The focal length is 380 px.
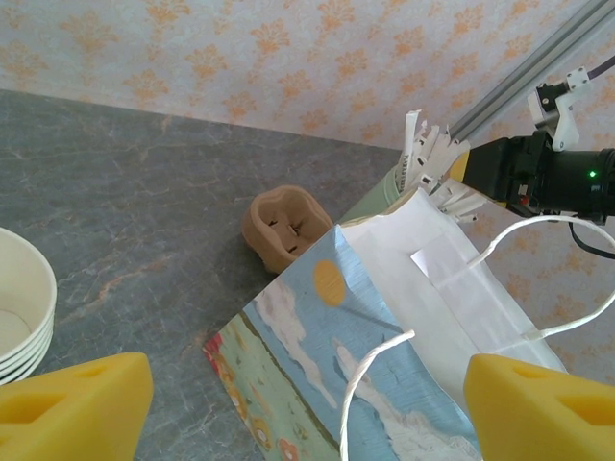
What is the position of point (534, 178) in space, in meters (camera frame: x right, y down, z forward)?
(0.209, -0.048, 0.338)

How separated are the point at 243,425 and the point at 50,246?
0.279 metres

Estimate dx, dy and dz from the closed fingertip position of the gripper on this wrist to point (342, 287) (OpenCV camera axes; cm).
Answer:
(2.3, -0.1, 13.4)

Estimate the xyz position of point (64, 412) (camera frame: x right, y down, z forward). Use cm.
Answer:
(-4.1, 3.1, 6.4)

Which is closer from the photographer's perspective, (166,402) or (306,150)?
(166,402)

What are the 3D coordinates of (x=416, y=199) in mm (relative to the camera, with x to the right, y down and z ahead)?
(87, -25, 289)

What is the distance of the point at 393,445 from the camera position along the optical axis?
0.242m

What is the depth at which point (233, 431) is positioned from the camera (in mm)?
390

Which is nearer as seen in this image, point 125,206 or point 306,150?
point 125,206

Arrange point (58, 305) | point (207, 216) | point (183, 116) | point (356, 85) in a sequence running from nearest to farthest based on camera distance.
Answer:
1. point (58, 305)
2. point (207, 216)
3. point (183, 116)
4. point (356, 85)

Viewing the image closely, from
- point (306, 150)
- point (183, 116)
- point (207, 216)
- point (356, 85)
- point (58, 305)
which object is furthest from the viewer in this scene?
point (306, 150)

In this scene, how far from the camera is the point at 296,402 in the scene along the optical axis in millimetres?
314

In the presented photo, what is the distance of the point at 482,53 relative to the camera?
2.151 feet

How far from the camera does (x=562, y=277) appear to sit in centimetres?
66.7

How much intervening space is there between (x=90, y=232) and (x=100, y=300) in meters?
0.081

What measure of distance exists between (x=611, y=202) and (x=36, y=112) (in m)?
0.620

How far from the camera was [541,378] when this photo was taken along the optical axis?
0.075 m

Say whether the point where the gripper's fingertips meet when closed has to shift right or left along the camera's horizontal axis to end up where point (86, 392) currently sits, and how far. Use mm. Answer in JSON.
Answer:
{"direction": "left", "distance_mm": 42}

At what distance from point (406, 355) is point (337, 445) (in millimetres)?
128

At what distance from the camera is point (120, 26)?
44.6cm

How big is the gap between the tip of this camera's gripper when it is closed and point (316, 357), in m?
0.182

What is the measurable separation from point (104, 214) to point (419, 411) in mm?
395

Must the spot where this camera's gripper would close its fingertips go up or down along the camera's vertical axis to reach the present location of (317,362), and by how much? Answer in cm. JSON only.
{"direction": "down", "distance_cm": 5.8}

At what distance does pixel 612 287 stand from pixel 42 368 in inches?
30.92

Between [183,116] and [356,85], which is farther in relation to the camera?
[356,85]

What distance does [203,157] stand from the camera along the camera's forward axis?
0.559 m

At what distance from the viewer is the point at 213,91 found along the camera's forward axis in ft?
1.862
